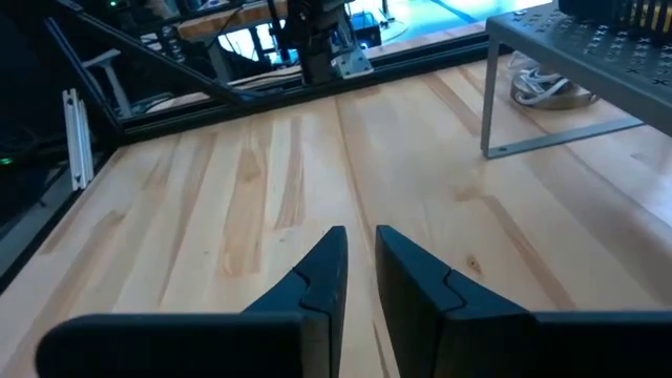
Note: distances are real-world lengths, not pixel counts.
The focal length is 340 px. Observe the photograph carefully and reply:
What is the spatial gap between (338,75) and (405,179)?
0.271m

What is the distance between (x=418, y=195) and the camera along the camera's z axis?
328 millimetres

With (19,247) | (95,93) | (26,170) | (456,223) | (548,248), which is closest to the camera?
(548,248)

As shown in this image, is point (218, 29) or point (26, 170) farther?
point (218, 29)

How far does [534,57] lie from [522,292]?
16.0cm

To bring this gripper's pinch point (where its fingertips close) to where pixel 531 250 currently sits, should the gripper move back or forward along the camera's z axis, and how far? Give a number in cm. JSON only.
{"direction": "forward", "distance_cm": 14.8}

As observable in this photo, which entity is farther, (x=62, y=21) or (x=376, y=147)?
(x=62, y=21)

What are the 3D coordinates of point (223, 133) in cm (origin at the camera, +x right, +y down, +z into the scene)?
(-17.0, -8.1, 52.5)

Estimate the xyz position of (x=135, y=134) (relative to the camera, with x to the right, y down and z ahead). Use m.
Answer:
(-0.326, -0.085, 0.559)

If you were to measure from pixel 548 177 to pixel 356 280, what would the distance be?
0.662 feet

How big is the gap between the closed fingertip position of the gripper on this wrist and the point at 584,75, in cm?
17.0

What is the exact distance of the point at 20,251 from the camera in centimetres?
39.0

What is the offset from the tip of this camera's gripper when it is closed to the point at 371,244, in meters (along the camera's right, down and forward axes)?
(0.021, 0.031, 0.185)

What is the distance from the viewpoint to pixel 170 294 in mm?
296

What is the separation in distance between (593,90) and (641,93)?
0.093ft

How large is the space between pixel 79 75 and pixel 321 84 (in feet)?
1.166

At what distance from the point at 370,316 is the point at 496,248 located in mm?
112

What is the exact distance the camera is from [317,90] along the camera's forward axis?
54.4cm

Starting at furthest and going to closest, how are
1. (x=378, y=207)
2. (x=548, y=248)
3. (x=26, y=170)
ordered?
(x=26, y=170) → (x=378, y=207) → (x=548, y=248)

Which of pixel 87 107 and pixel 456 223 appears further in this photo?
pixel 87 107

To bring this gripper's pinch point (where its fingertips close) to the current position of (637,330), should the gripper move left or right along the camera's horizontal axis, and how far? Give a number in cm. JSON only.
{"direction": "right", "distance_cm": 2.1}

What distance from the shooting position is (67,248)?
0.378 meters

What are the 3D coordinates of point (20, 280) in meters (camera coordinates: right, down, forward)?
(-0.325, 0.098, 0.351)

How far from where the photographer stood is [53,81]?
0.490 m

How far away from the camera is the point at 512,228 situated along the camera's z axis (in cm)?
27.6

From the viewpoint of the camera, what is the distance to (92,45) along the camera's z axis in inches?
19.64

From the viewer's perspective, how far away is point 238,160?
45.2 centimetres
